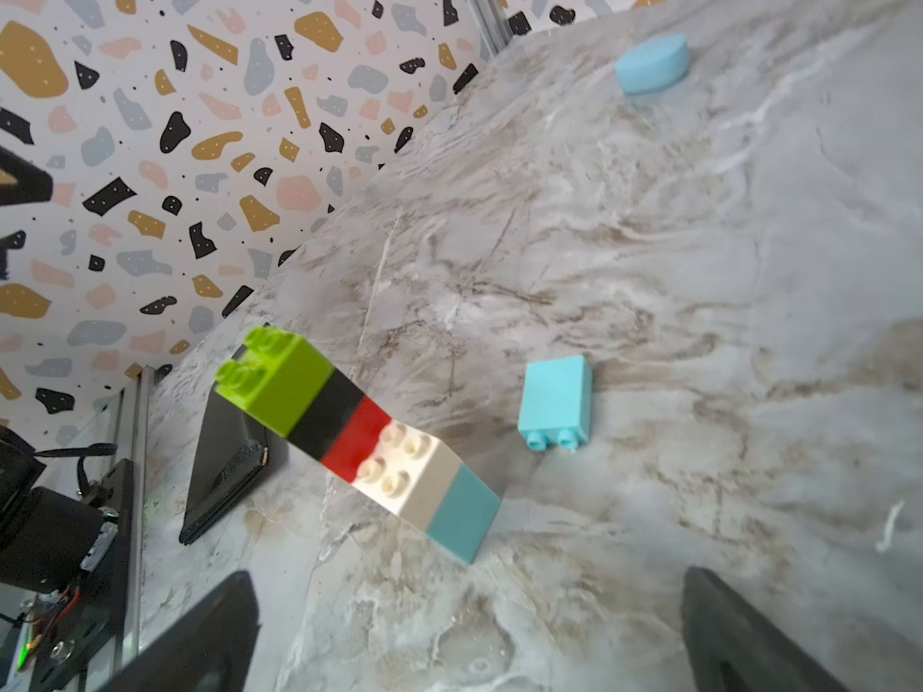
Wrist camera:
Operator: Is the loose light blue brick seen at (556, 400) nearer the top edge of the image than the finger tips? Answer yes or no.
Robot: Yes.
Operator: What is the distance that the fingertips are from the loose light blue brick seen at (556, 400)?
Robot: 12.7 centimetres.
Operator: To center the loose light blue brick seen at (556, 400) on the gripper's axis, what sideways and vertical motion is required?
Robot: Right by 4.0 centimetres, down by 2.9 centimetres.
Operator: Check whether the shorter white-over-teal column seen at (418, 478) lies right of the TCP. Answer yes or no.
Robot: No.
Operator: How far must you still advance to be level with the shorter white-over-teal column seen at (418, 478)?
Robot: 6.9 centimetres.
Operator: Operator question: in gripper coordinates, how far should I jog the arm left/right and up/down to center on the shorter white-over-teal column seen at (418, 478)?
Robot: Left by 2.2 centimetres, down by 3.2 centimetres.
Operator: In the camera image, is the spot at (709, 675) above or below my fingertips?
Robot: Below.
